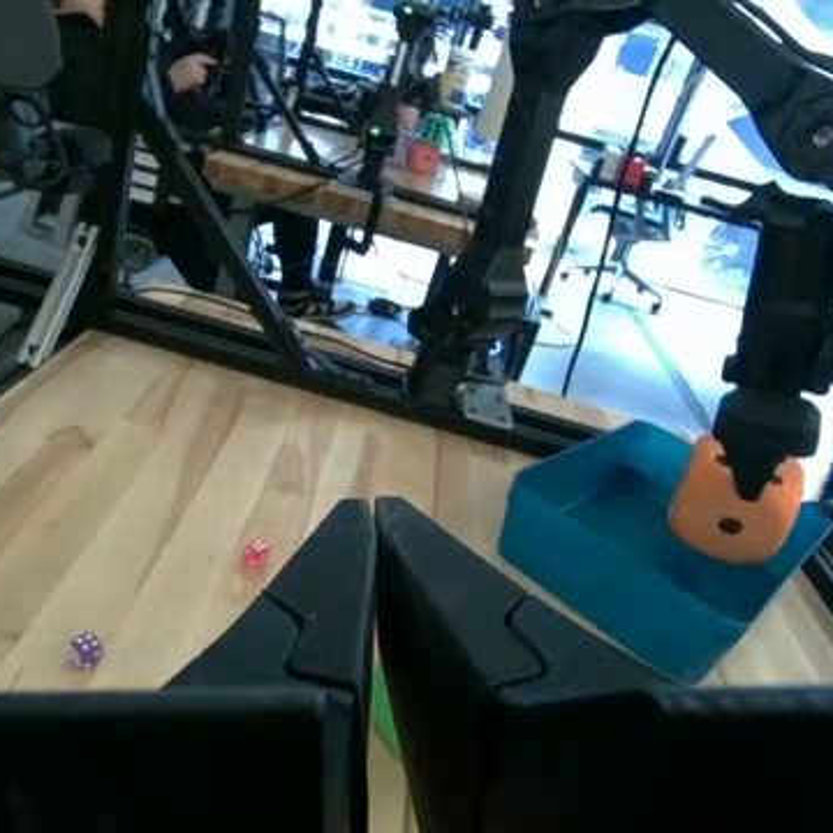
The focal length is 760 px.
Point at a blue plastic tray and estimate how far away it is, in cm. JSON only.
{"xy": [672, 600], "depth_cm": 48.9}
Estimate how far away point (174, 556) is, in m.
0.50
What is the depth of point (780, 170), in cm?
50.5
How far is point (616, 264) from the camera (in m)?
4.45
